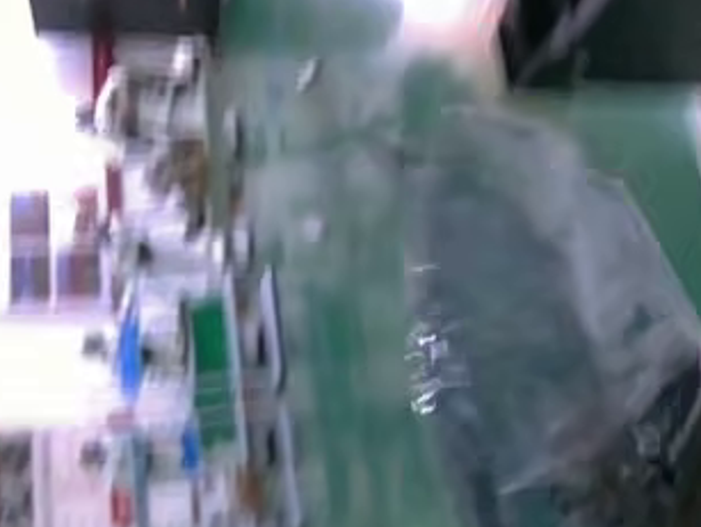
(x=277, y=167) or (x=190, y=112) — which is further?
(x=277, y=167)

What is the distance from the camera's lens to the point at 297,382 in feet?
20.751

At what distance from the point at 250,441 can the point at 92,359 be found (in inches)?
68.40

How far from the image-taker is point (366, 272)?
4658 mm

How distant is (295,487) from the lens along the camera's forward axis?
6.572m

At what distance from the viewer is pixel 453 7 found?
3.325 m

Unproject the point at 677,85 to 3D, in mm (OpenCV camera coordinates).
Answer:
(225, -123, 596)

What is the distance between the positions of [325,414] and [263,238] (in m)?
1.925

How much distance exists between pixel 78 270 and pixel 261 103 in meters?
2.308

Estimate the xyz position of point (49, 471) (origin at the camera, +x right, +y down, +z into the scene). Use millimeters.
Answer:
(-2388, 1666, 7508)

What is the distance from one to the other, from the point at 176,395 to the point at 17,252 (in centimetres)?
203.6

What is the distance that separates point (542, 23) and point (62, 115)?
8.212 m

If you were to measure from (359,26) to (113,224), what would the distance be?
359.1 centimetres

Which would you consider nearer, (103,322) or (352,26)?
(352,26)

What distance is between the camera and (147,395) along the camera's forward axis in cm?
708.9

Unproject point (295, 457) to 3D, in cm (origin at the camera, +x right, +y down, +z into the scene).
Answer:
(-38.0, 139.2, 652.3)

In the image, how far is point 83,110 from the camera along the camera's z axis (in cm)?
812.3

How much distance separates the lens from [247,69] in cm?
749.6

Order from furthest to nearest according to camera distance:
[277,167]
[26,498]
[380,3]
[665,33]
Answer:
[26,498] > [277,167] > [380,3] > [665,33]

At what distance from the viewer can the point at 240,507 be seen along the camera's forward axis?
679.6 centimetres

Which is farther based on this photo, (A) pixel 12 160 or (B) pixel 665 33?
(A) pixel 12 160

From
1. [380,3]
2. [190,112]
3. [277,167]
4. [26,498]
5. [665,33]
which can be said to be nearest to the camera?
[665,33]

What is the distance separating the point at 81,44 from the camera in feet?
28.215
